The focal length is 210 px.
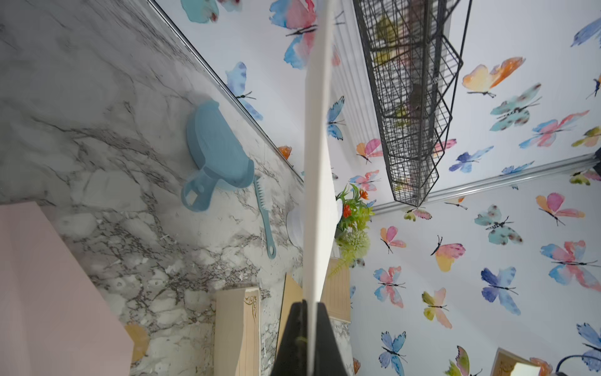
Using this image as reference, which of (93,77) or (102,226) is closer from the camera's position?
(102,226)

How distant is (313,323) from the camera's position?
0.074 m

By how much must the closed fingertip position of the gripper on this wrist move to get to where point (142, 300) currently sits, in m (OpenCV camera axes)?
(-0.158, 0.050, 0.111)

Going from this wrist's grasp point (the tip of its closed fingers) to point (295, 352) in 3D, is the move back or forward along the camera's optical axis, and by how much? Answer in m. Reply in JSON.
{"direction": "back", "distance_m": 0.029}

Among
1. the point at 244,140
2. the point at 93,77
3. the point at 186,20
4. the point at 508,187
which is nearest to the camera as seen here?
the point at 93,77

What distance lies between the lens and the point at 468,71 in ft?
1.507

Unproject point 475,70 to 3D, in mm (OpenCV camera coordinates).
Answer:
(376, -247, 459)

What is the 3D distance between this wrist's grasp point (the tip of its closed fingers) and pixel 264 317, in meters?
0.324

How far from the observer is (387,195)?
3.014 ft

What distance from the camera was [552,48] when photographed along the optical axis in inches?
17.05

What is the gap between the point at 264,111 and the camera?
0.497 m

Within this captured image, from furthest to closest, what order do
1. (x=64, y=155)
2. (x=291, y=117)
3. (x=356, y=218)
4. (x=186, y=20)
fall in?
(x=291, y=117)
(x=356, y=218)
(x=186, y=20)
(x=64, y=155)

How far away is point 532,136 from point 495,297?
0.505 metres

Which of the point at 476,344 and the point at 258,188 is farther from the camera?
the point at 476,344

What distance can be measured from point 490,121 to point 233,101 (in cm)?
68.7

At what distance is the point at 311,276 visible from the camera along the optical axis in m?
0.075

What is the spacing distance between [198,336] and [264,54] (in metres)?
0.431

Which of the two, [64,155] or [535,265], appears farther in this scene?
[535,265]

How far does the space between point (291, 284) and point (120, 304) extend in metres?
0.339

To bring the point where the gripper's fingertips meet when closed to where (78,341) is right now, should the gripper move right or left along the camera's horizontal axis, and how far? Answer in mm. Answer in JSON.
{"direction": "left", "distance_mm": 173}

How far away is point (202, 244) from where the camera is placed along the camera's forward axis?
28.6 cm

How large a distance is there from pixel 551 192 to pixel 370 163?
2.206 feet

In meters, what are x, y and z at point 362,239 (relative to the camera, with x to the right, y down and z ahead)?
(0.132, 0.101, 0.474)

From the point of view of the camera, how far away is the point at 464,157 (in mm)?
714

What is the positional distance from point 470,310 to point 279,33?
970 millimetres

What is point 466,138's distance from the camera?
637 millimetres

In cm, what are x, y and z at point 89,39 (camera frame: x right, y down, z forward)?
(-22.2, -14.8, 21.8)
